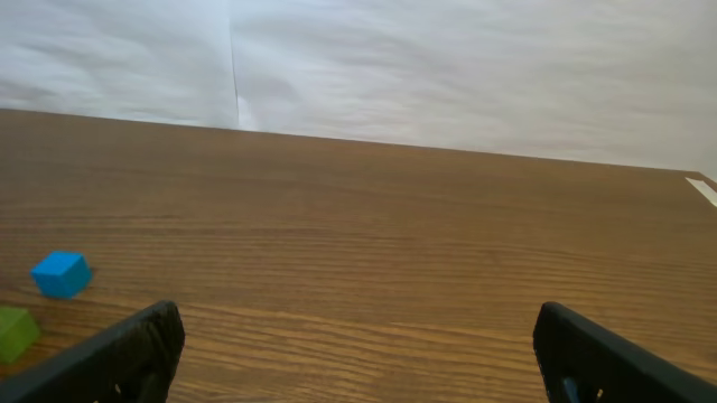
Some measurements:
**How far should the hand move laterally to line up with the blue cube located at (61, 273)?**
left: 24.4 cm

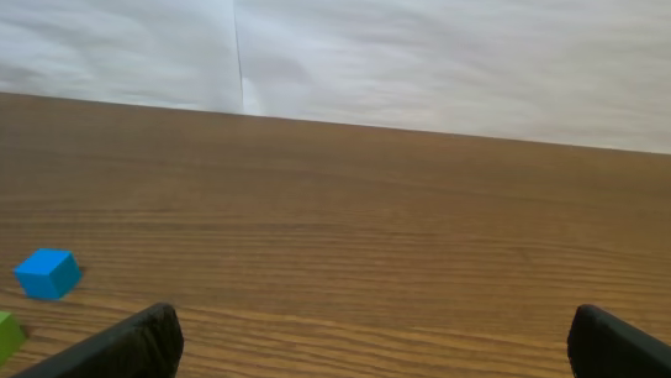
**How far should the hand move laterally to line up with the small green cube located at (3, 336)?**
left: 24.0 cm

